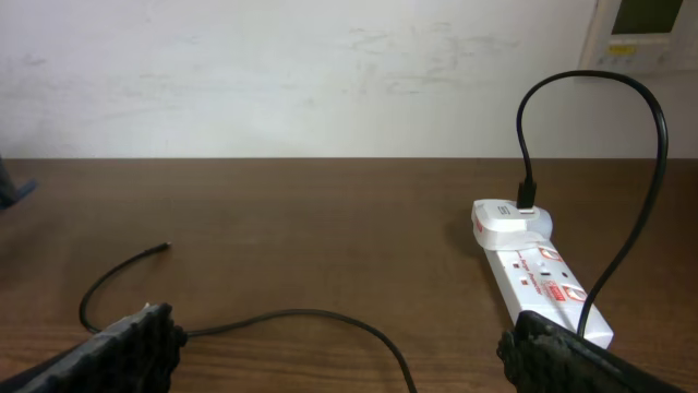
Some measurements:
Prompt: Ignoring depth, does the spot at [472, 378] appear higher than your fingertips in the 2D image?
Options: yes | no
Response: no

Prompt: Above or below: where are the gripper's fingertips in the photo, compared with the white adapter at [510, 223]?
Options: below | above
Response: below

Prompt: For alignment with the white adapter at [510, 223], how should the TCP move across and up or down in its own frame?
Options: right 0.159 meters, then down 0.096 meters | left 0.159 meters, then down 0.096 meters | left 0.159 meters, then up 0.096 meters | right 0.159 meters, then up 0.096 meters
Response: right 0.159 meters, then down 0.096 meters

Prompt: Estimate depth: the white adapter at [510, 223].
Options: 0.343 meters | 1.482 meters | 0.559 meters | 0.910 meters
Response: 0.343 meters

